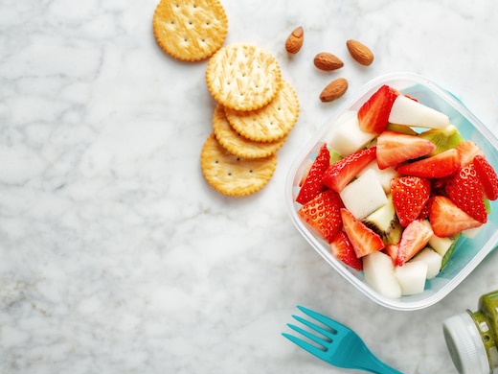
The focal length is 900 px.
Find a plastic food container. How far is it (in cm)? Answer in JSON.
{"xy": [464, 245], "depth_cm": 56.4}
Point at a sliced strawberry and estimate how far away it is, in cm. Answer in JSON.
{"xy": [433, 165], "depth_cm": 53.1}
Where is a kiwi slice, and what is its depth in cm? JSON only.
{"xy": [385, 222], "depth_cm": 53.5}
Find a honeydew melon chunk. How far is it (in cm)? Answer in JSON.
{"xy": [416, 114], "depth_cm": 53.1}
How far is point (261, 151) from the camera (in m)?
0.58
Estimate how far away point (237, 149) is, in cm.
57.8
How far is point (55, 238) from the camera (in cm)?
60.4
